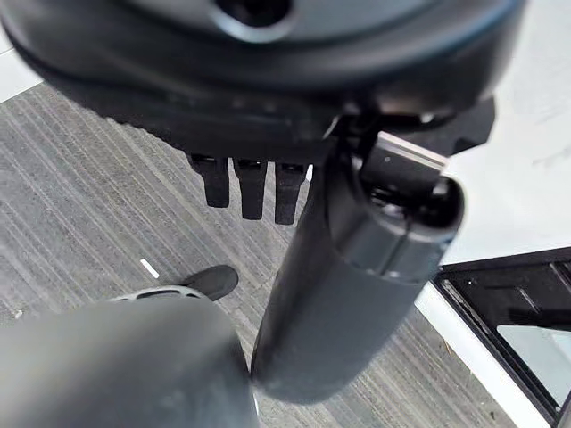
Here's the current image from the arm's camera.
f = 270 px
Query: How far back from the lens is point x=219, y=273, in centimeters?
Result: About 59 cm from the camera.
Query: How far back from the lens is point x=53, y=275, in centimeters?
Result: About 51 cm from the camera.
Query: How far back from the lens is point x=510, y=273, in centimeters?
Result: About 42 cm from the camera.
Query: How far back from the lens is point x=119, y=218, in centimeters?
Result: About 56 cm from the camera.
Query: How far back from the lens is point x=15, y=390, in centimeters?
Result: About 7 cm from the camera.
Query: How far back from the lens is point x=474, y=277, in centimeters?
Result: About 50 cm from the camera.
